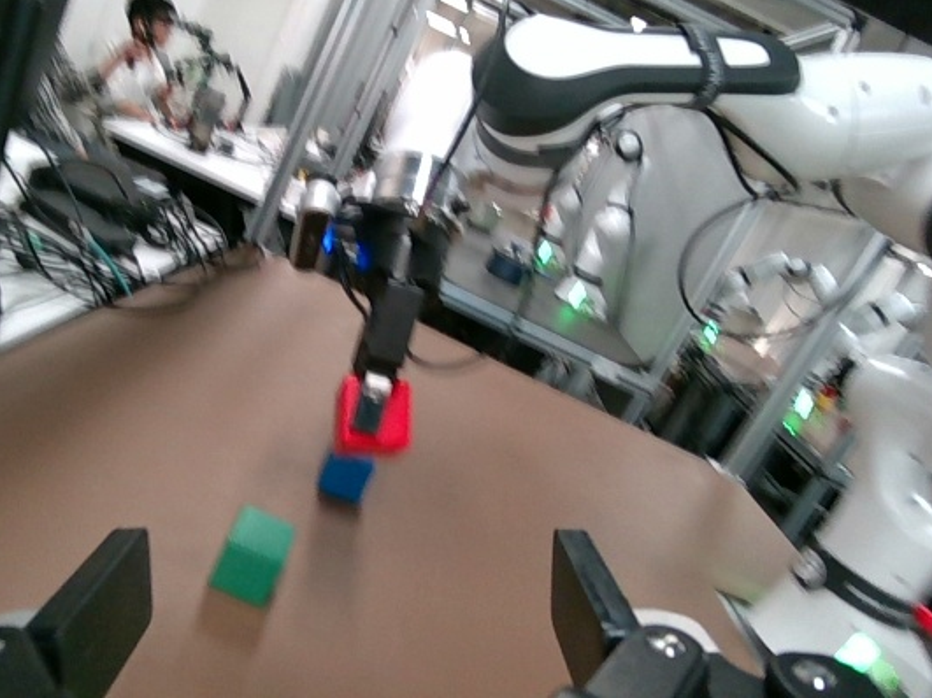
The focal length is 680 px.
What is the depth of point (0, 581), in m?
0.463
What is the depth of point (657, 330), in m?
2.275
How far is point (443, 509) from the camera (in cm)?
81.6
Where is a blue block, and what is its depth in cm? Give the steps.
Location: (346, 474)
Opposite edges: (324, 468), (365, 482)
Size in pixels = sqrt((365 - 324)**2 + (482 - 468)**2) = 43 px
Physical size ~ 4.8 cm
Distance from the camera = focal length * physical size / size in pixels = 680 * 4.8 / 43 = 75.9 cm
